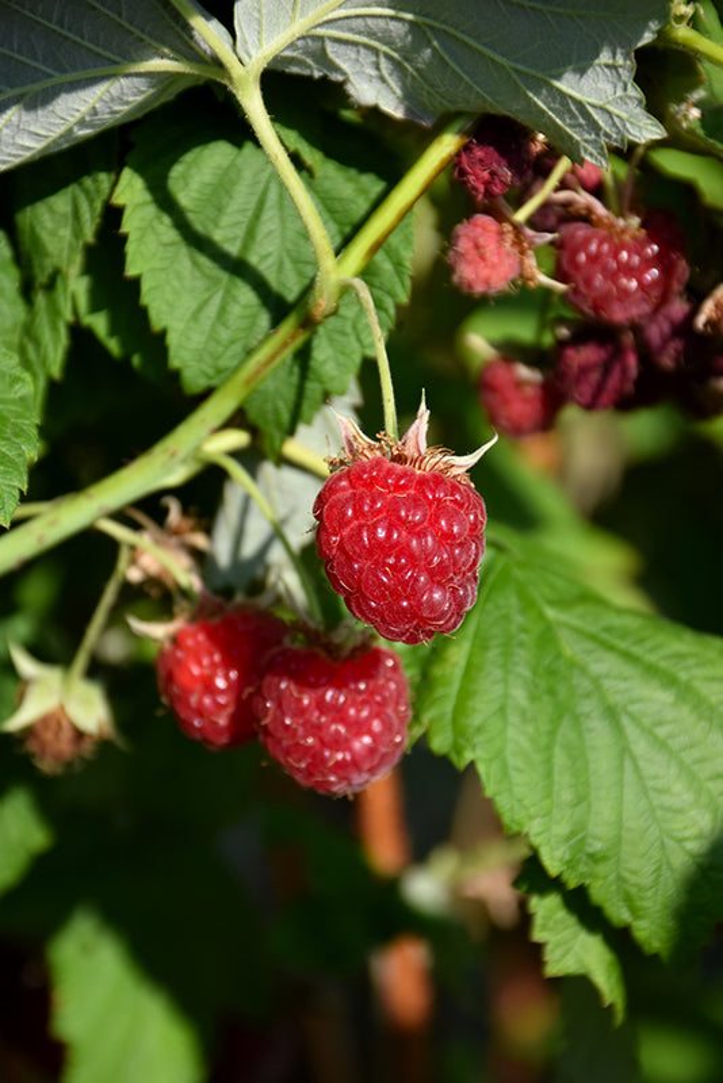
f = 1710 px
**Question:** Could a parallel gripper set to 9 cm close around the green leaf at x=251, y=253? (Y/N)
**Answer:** Y

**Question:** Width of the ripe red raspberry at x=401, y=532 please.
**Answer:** 1.8 cm

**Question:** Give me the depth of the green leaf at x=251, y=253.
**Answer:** 20.9 cm

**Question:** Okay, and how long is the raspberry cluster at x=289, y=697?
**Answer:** 3.2 cm

